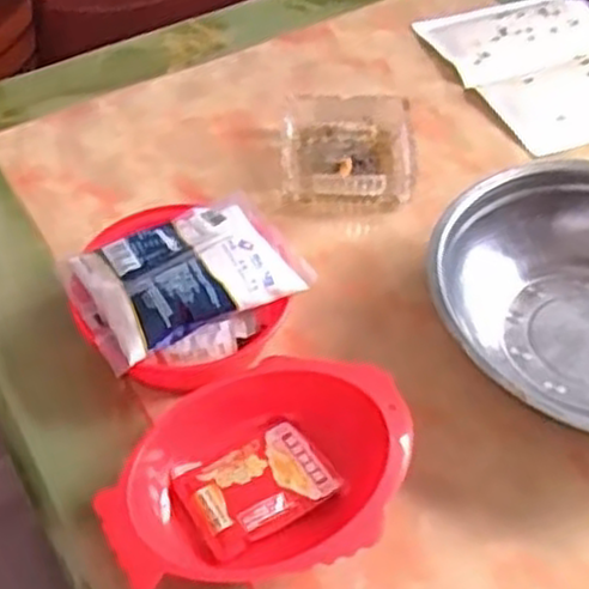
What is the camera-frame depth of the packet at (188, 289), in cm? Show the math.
Edge pixels: (77, 324), (269, 238)
Physical size parallel to the image plane: about 16.1 cm
Size in pixels = sqrt((269 - 77)^2 + (324 - 238)^2) = 210 px
Focal length: about 870 px
Depth = focal length * physical size / size in pixels = 870 * 16.1 / 210 = 66.7 cm
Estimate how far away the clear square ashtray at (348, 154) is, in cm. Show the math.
Edge pixels: (282, 154), (414, 154)
Physical size parallel to the image plane: about 12.3 cm
Size in pixels = 414 - 282 = 132 px
Depth = focal length * physical size / size in pixels = 870 * 12.3 / 132 = 81.1 cm
